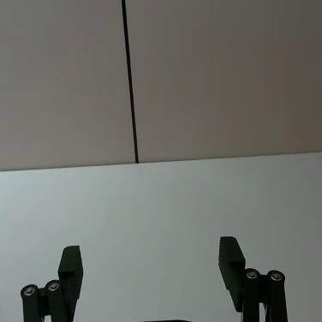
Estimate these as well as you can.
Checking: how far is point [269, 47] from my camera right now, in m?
Looks like 0.404 metres.
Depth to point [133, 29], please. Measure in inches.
15.1 inches or so.
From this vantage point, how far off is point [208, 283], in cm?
Estimated at 34.3 centimetres.
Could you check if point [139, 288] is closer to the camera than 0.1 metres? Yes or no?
No
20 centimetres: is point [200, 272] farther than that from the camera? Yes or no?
Yes
